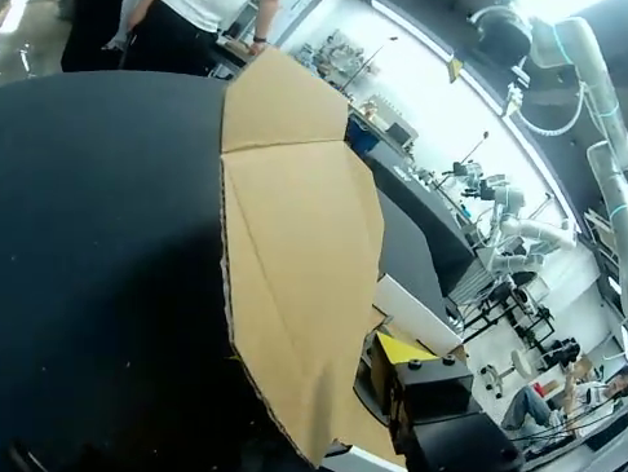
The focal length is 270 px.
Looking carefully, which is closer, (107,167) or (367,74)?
(107,167)

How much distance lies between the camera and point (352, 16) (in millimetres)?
3552

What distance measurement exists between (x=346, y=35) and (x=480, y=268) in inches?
168.52

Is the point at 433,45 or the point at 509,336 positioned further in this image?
the point at 509,336

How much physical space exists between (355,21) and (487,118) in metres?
2.783

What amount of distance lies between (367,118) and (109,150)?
14.226ft

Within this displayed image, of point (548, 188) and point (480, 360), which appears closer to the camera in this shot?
point (480, 360)

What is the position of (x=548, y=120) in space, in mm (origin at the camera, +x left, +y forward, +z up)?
(-3701, 2843, 1898)

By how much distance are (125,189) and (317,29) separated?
5.112 metres

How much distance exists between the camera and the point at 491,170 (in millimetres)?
3792

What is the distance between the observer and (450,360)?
2.94 inches

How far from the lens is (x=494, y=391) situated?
1922 millimetres

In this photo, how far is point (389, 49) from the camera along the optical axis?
3632mm

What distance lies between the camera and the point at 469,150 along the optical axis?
3813mm

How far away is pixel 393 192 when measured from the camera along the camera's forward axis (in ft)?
3.779

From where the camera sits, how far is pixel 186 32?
2.561 ft

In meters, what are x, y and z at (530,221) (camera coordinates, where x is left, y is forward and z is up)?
(-1.141, 1.110, 0.082)

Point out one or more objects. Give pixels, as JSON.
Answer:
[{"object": "lid", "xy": [295, 259]}]
